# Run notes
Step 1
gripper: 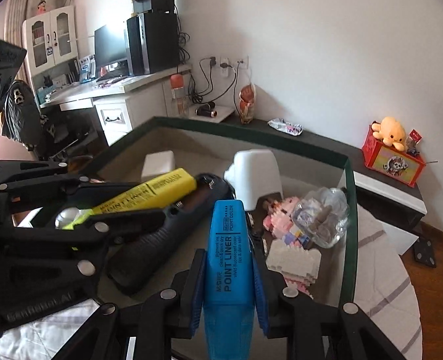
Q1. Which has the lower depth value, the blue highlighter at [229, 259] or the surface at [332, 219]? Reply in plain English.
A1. Going with the blue highlighter at [229, 259].

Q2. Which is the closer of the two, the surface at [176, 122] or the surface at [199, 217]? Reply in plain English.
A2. Closer: the surface at [199, 217]

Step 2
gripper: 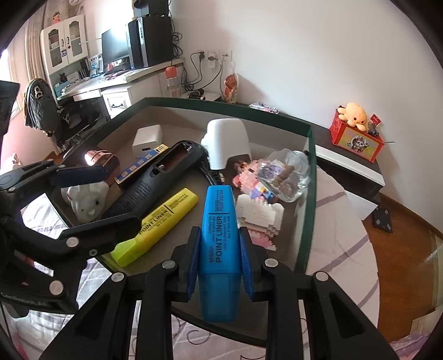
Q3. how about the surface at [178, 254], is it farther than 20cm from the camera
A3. nope

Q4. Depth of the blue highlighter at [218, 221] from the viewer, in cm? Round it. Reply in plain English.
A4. 12cm, roughly.

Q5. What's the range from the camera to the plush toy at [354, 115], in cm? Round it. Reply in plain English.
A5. Roughly 63cm.

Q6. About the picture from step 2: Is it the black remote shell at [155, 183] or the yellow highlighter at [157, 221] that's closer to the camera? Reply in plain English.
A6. The yellow highlighter is closest.

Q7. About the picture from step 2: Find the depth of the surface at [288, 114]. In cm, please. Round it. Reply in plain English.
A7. Maybe 101cm.

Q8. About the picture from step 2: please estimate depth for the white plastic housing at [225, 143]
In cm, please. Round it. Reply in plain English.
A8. Somewhere near 17cm.

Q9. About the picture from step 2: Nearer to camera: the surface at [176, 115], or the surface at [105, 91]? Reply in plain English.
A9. The surface at [176, 115] is nearer.

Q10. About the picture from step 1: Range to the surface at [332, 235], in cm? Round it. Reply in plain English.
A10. 14cm or so.

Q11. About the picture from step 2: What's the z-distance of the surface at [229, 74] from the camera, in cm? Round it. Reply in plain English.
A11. 96cm or so.

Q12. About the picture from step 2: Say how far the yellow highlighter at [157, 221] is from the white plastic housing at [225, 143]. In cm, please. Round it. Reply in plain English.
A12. Close to 10cm.

